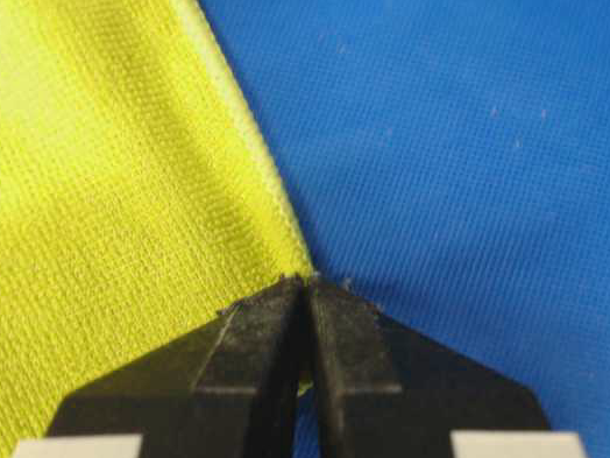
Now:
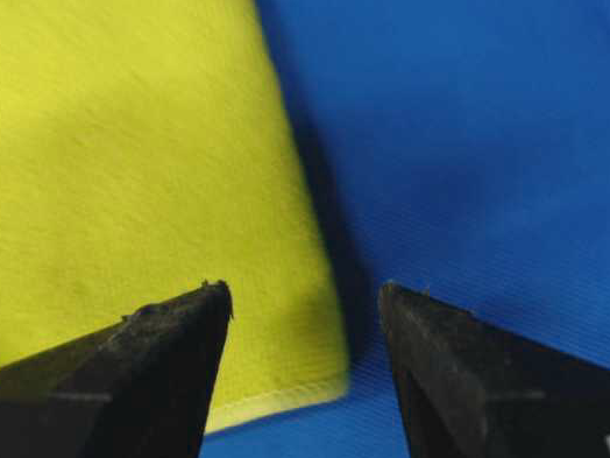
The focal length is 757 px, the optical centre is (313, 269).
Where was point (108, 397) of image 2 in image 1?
on the gripper
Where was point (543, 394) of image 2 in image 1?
on the gripper
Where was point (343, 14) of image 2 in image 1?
out of view
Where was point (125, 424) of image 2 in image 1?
on the gripper
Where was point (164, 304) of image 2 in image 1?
on the gripper
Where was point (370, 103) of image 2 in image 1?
out of view
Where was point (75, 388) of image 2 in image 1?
on the gripper
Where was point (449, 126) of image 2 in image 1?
out of view
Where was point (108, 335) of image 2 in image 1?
on the gripper
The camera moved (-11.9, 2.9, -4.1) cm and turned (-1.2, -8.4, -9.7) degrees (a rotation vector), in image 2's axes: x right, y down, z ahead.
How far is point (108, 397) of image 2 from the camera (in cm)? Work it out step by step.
In image 1: it moves with the camera, so can't triangulate
Estimated depth ~ 8.6 cm
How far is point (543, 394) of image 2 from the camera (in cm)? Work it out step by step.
In image 1: it moves with the camera, so can't triangulate
Estimated depth ~ 8.9 cm
